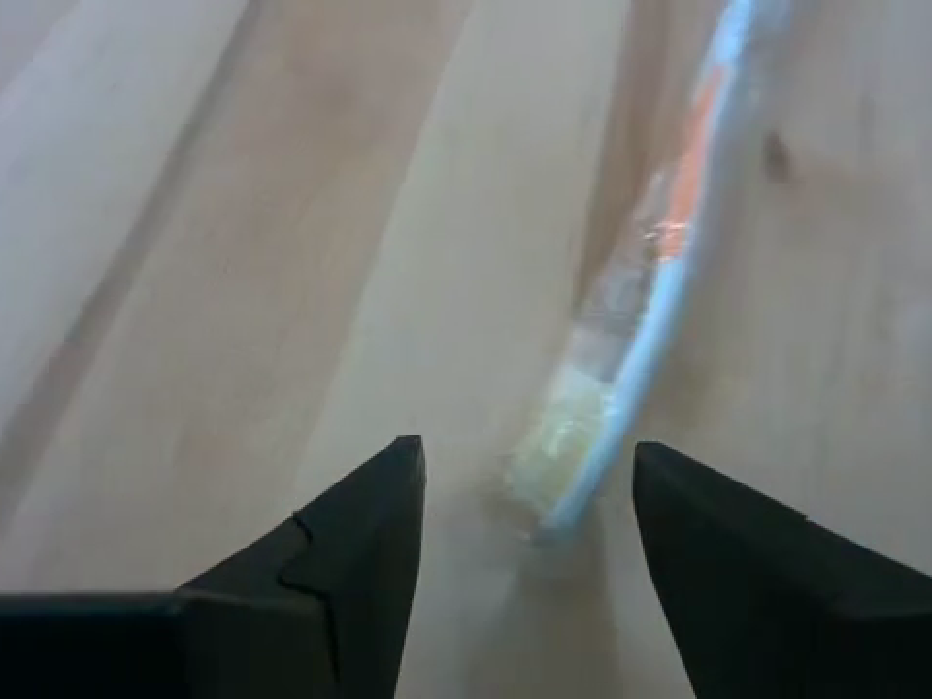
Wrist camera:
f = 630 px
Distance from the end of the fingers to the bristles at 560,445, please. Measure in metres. 0.018 m
